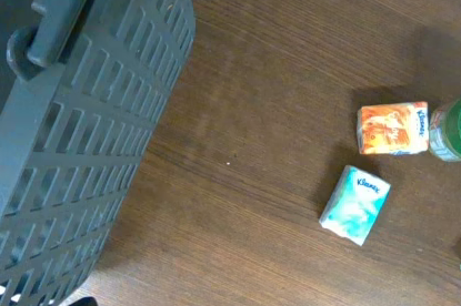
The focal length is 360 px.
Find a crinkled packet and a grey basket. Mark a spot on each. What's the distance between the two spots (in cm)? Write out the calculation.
Crinkled packet: at (354, 204), depth ≈ 39.1 cm
Grey basket: at (43, 194), depth ≈ 21.1 cm
Gap in the image plane ≈ 21.9 cm
Depth gap = 39.1 - 21.1 = 18.0 cm
Straight-line distance = √(gap in the image plane² + depth gap²) = √(21.9² + 18.0²) = 28.3 cm
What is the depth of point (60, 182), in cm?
22.5
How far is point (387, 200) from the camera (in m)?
0.423
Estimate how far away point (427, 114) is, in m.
0.394
